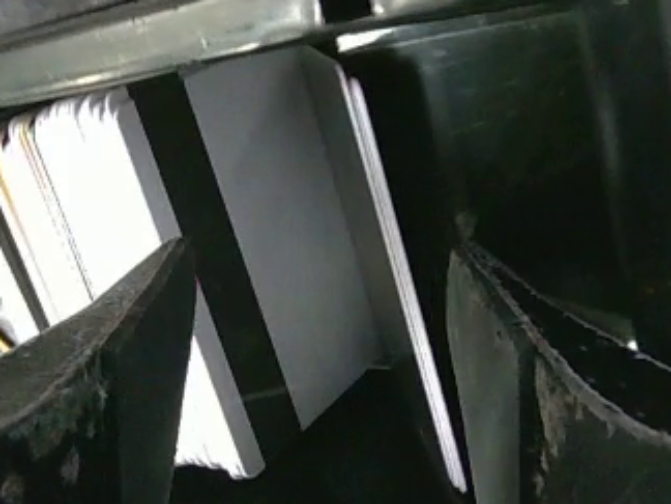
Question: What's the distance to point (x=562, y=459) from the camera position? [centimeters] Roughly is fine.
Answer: 8 cm

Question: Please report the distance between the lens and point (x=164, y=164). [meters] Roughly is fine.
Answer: 0.16 m

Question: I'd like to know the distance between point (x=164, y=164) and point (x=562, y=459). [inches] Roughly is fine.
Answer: 4 in

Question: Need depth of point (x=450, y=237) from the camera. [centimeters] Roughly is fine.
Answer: 16 cm

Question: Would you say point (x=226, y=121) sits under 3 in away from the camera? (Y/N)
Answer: N

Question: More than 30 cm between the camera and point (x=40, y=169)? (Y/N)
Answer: N

